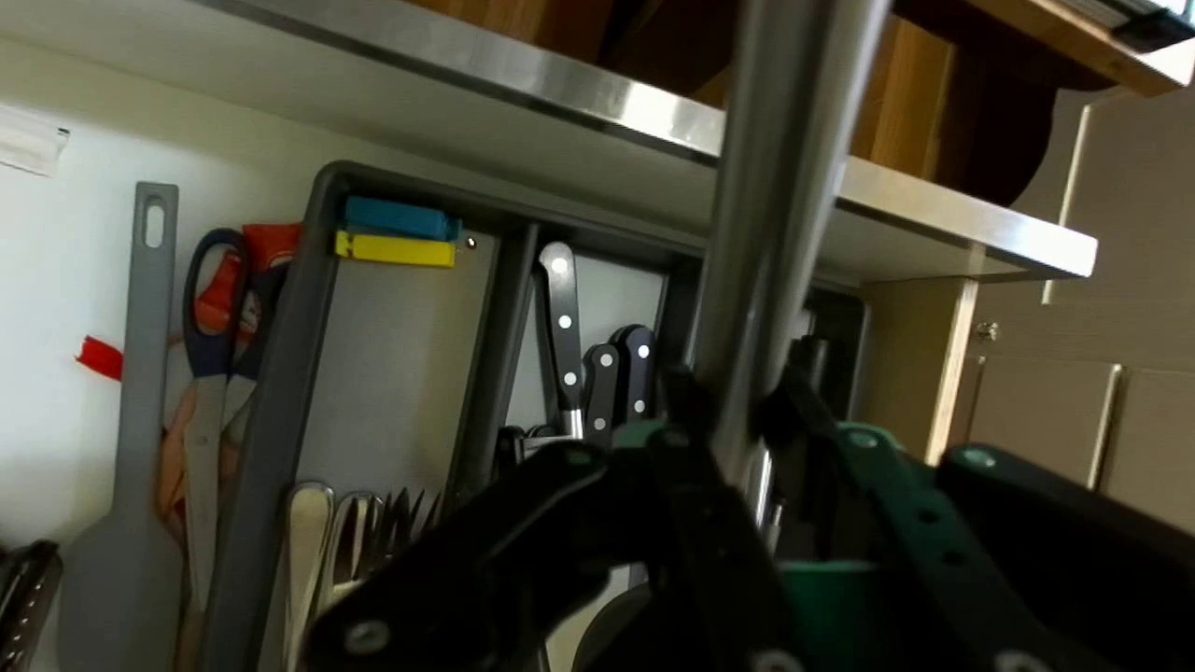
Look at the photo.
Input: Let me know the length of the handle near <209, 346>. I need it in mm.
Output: 82 millimetres
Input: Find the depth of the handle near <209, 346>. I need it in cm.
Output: 37.2 centimetres
